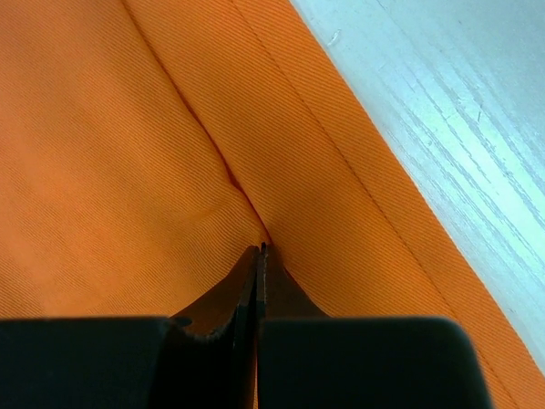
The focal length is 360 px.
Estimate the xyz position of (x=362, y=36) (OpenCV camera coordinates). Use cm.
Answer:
(3.3, -6.2, 13.3)

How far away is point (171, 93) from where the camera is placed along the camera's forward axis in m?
0.154

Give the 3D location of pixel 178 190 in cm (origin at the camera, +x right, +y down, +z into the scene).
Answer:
(-4.2, -0.6, 16.1)

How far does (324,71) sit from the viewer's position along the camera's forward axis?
0.453 ft

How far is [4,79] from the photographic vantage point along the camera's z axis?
0.173 metres

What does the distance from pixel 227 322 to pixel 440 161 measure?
0.102 meters

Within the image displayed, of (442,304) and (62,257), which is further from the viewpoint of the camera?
(62,257)

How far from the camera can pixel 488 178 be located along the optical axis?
130 mm

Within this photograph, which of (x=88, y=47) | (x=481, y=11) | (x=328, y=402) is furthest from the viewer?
(x=88, y=47)

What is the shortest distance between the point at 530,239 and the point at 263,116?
0.111m

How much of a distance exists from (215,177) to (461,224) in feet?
0.328

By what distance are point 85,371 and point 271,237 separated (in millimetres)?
124

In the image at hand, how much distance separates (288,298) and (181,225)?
0.291 feet

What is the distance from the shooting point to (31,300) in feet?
0.621

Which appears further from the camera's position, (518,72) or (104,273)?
(104,273)

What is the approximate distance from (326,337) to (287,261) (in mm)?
121

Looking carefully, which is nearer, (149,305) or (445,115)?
(445,115)

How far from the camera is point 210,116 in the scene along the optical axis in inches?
5.99

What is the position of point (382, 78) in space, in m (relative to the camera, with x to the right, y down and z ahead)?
(0.041, -0.047, 0.134)

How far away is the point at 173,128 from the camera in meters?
0.157

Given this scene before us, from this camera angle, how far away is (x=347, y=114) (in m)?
0.138

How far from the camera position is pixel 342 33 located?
0.441ft

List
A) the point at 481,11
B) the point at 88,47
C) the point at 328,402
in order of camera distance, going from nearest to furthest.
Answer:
1. the point at 328,402
2. the point at 481,11
3. the point at 88,47
